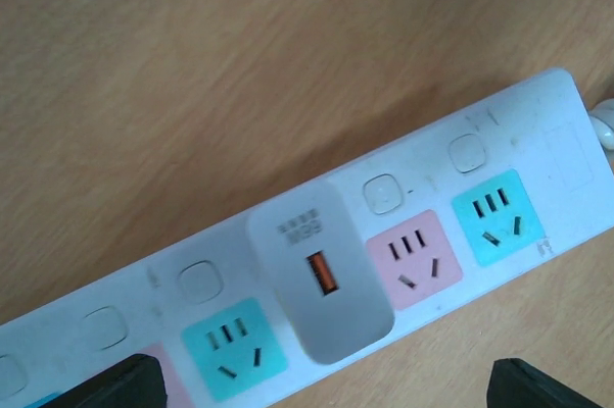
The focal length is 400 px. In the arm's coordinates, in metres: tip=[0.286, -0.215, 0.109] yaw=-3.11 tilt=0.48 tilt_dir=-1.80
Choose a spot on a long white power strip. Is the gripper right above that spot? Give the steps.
Long white power strip: at (250, 310)
Where the gripper would land: (318, 355)
Error right in the image ≈ -0.022 m
Error up in the image ≈ 0.005 m
Image right, in the arm's axes = (cos(yaw), sin(yaw)) = (cos(-3.11), sin(-3.11)) = (-1.000, -0.032)
Image up, in the arm's axes = (-sin(yaw), cos(yaw)) = (0.032, -1.000)
Move = error right * image right + error up * image up = -0.022 * (-1.000, -0.032) + 0.005 * (0.032, -1.000) = (0.022, -0.004) m
New position = tip + move = (0.286, -0.215) + (0.022, -0.004) = (0.308, -0.219) m
Distance to move = sqrt(0.022^2 + (-0.004)^2) = 0.022 m
Lined up (within 0.02 m)? 0.022 >= 0.02, so no
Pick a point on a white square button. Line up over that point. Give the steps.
White square button: at (382, 193)
Where the gripper would land: (318, 355)
Error right in the image ≈ 0.033 m
Error up in the image ≈ 0.053 m
Image right, in the arm's axes = (cos(yaw), sin(yaw)) = (cos(-3.11), sin(-3.11)) = (-1.000, -0.032)
Image up, in the arm's axes = (-sin(yaw), cos(yaw)) = (0.032, -1.000)
Move = error right * image right + error up * image up = 0.033 * (-1.000, -0.032) + 0.053 * (0.032, -1.000) = (-0.031, -0.054) m
New position = tip + move = (0.286, -0.215) + (-0.031, -0.054) = (0.255, -0.269) m
Distance to move = sqrt((-0.031)^2 + (-0.054)^2) = 0.062 m
Already lined up (within 0.02 m)? 0.062 >= 0.02, so no
